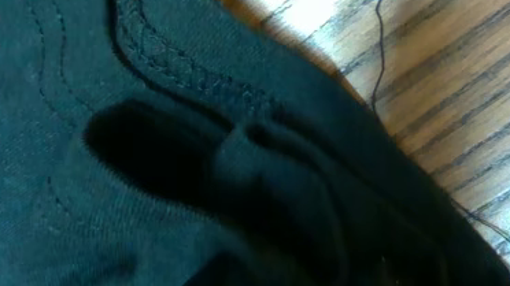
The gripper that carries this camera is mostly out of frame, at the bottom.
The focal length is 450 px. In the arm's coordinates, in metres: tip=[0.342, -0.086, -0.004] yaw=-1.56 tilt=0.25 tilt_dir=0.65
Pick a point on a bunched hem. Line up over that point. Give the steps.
Bunched hem: at (295, 178)
Going straight down, the gripper lands at: (303, 277)
Error right in the image ≈ -0.002 m
Error up in the image ≈ 0.022 m
Image right, in the arm's axes = (cos(yaw), sin(yaw)) = (cos(-1.56), sin(-1.56)) = (0.011, -1.000)
Image up, in the arm's axes = (-sin(yaw), cos(yaw)) = (1.000, 0.011)
Move = error right × image right + error up × image up = -0.002 × (0.011, -1.000) + 0.022 × (1.000, 0.011) = (0.022, 0.002) m
Target = tip + move = (0.342, -0.086) + (0.022, 0.002) = (0.364, -0.084) m
Length of the move = √(0.022² + 0.002²) = 0.022 m
Lined up before moving (within 0.02 m)? 0.022 ≥ 0.02, so no
